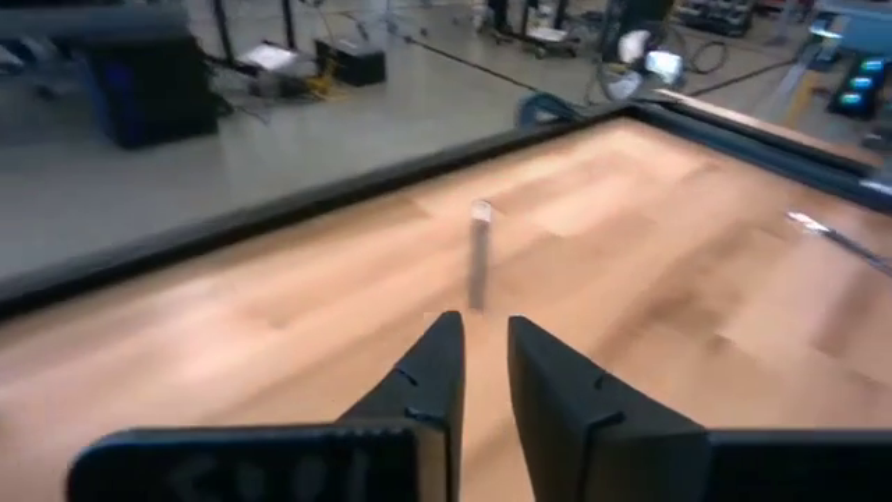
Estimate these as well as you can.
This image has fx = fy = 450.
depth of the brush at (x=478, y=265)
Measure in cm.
around 33.9 cm
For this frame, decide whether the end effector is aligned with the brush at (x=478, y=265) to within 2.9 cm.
no
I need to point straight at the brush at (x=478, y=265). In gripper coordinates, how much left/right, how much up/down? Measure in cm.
right: 1.1 cm and down: 6.8 cm
